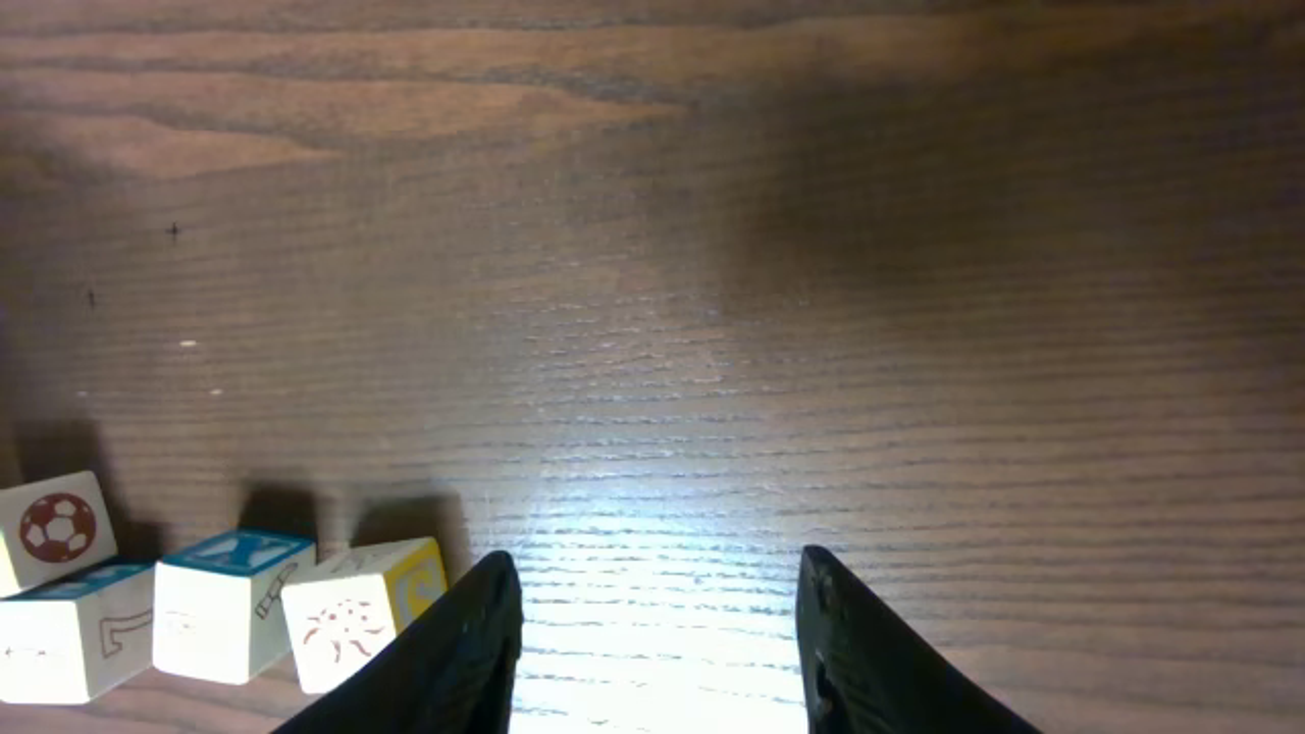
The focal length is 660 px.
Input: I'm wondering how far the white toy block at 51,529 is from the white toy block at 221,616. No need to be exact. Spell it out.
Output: Seven centimetres.
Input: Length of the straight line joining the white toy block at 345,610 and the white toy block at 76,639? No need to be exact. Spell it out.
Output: Nine centimetres.
